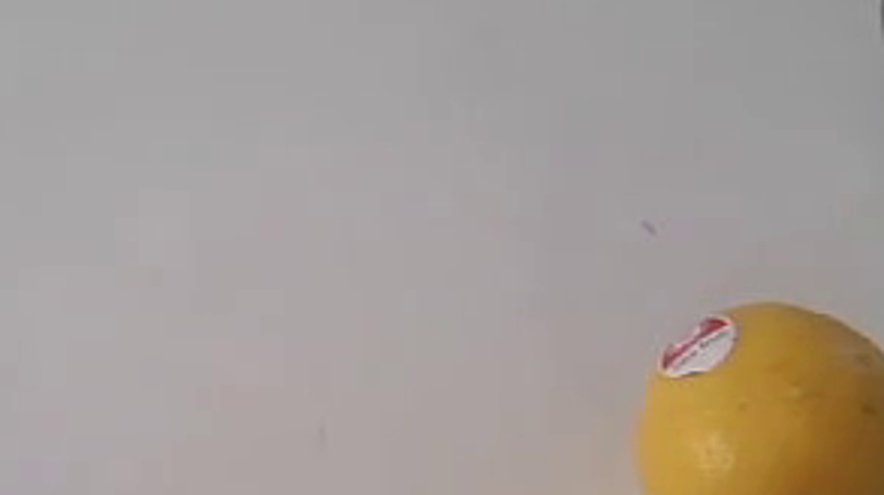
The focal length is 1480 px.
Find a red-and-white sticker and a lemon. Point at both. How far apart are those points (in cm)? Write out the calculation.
Red-and-white sticker: pixel (701, 351), depth ~ 28.6 cm
Lemon: pixel (782, 433), depth ~ 26.8 cm
Offset across the image ~ 1.9 cm
Depth offset = 28.6 - 26.8 = 1.8 cm
Distance = sqrt(offset across the image**2 + depth offset**2) = sqrt(1.9**2 + 1.8**2) = 2.6 cm
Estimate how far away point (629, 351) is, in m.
0.363
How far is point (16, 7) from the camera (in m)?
0.512
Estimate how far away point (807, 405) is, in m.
0.269
